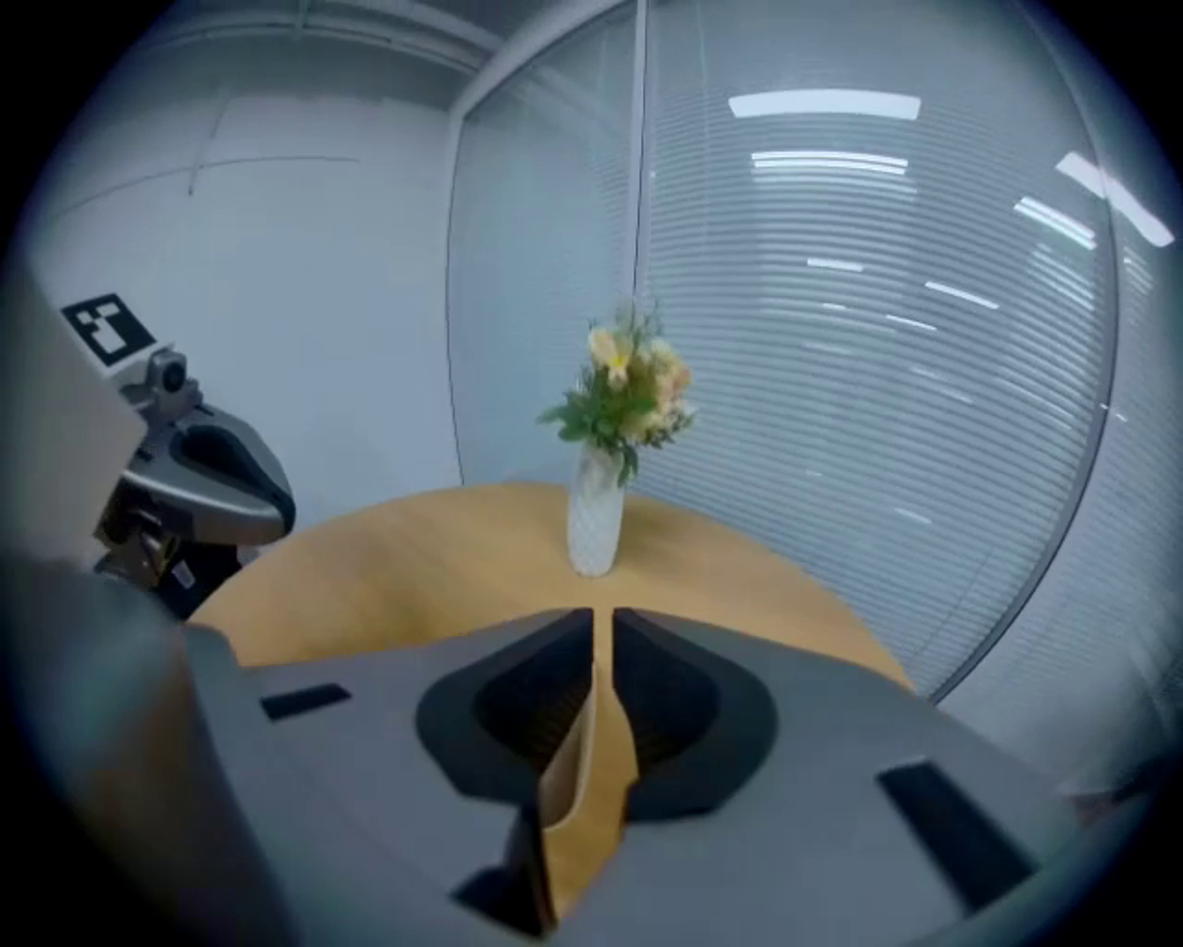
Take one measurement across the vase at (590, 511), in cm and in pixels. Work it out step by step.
Physical size ≈ 7.0 cm
Opposite edges: (568, 509), (622, 514)
Size in the image = sqrt((622 - 568)^2 + (514 - 509)^2) = 54 px
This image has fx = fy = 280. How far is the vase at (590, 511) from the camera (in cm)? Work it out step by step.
Depth = focal length * physical size / size in the image = 280 * 7.0 / 54 = 36.3 cm
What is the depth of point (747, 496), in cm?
57.4
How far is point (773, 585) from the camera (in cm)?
39.8
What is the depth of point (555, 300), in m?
0.769
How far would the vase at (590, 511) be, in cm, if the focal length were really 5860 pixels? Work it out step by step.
Depth = focal length * physical size / size in the image = 5860 * 7.0 / 54 = 759.6 cm
